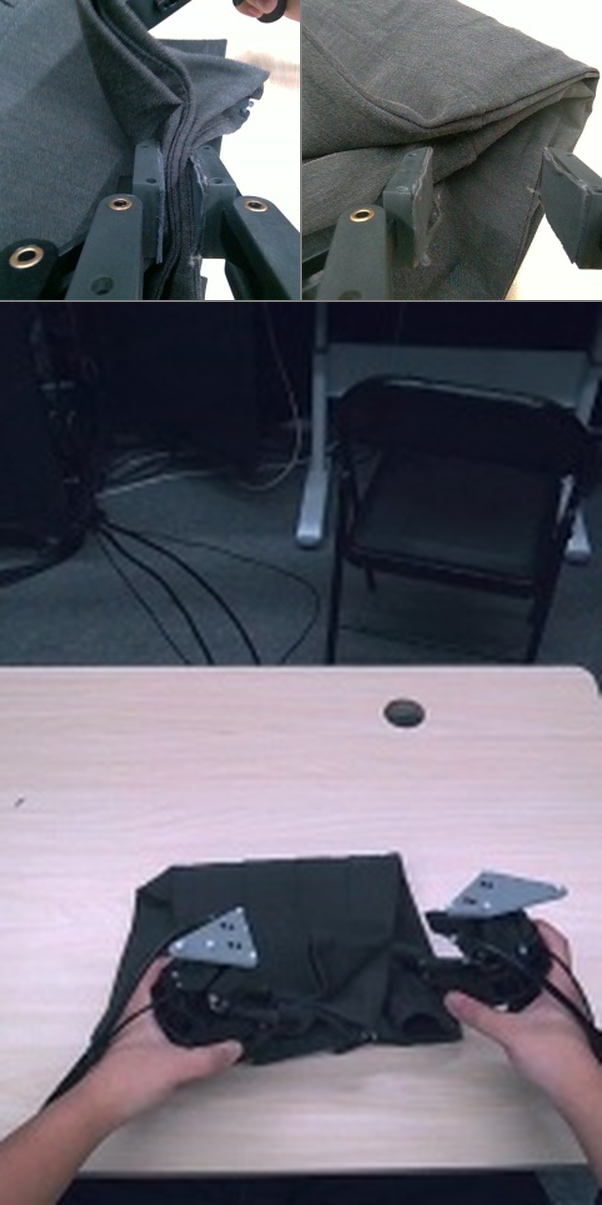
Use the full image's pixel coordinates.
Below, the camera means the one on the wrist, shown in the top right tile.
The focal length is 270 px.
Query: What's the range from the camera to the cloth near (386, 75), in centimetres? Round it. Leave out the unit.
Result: 16
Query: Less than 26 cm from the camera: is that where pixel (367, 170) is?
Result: yes
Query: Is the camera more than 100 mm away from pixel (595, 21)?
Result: yes
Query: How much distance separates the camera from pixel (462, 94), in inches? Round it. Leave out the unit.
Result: 5
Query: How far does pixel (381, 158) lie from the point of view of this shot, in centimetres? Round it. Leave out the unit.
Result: 13
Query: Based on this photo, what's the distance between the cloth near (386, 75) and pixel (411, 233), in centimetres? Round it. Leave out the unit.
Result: 12
